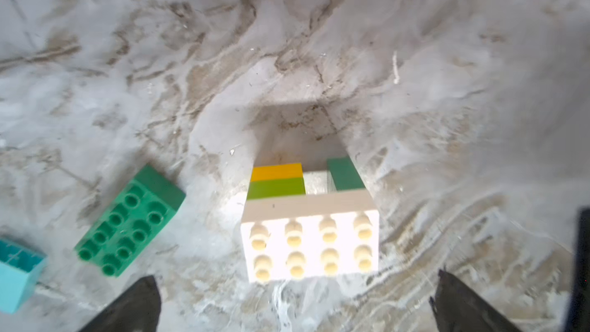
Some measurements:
Query: In the camera image, is it false that the yellow brick at pixel (x=282, y=171) isn't on the light blue brick at pixel (x=7, y=268)'s left?
Result: no
Query: Which piece, right or left, would the light blue brick at pixel (x=7, y=268) land in if the picture were sliced top to bottom at a point between the long green brick at pixel (x=145, y=206) and the light blue brick at pixel (x=7, y=268)?
Result: left
Query: After trading the spots of the yellow brick at pixel (x=282, y=171) and the long green brick at pixel (x=145, y=206), which way would the yellow brick at pixel (x=282, y=171) have moved in the picture, right or left?
Result: left
Query: If you pan a magnifier upward starting at the photo's bottom edge, which of the light blue brick at pixel (x=7, y=268) or the yellow brick at pixel (x=282, y=171) does it pass over first?
Result: the light blue brick
